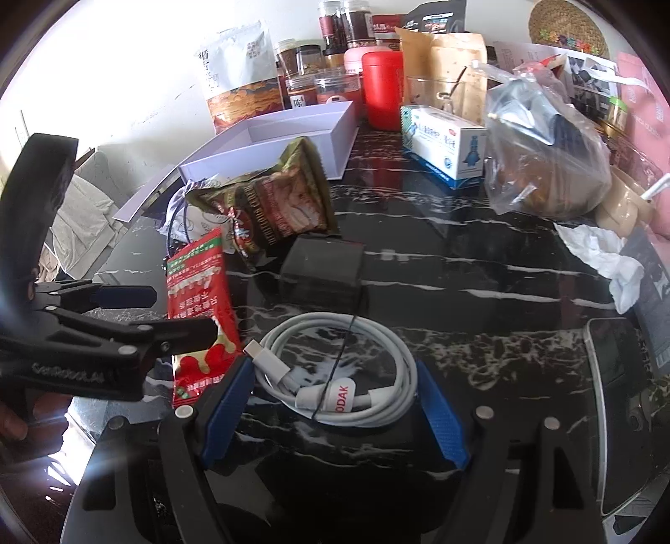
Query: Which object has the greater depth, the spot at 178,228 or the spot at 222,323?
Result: The spot at 178,228
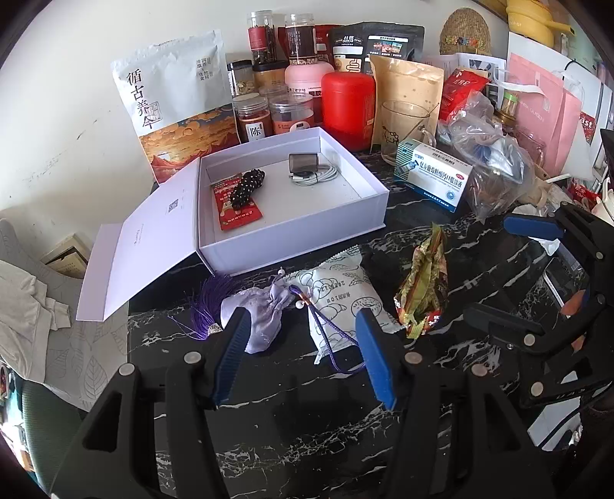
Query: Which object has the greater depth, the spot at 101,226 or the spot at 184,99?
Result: The spot at 101,226
